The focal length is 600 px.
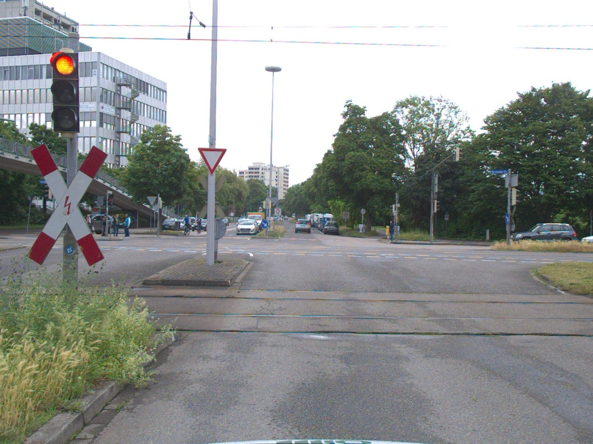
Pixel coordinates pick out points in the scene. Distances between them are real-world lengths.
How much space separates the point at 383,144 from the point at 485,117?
11.9 m

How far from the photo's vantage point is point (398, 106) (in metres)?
70.6

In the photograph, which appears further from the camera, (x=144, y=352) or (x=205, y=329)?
(x=205, y=329)

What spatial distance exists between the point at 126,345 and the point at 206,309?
14.3ft

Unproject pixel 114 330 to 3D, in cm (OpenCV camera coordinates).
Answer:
(-185, 105, 607)

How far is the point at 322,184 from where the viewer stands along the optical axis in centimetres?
6766

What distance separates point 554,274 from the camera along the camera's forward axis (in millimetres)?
16079

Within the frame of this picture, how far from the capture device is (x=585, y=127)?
53.1m

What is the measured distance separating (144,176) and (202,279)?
127 ft

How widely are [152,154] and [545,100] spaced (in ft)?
116

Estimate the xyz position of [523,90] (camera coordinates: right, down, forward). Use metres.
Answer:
(21.24, -11.70, 56.06)

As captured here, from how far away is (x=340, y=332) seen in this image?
8.12 m

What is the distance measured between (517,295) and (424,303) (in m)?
3.02

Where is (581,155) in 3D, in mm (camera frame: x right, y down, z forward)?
(24653, -5490, 51935)

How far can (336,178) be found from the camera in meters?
70.5

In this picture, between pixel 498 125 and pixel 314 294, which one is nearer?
pixel 314 294

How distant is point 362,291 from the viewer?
13.2m

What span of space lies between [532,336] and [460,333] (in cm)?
95

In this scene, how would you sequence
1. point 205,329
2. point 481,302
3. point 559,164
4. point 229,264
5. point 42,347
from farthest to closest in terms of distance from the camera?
point 559,164, point 229,264, point 481,302, point 205,329, point 42,347

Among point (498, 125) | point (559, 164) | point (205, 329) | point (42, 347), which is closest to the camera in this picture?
point (42, 347)

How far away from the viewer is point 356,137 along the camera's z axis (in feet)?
221

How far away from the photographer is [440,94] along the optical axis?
66.7 meters
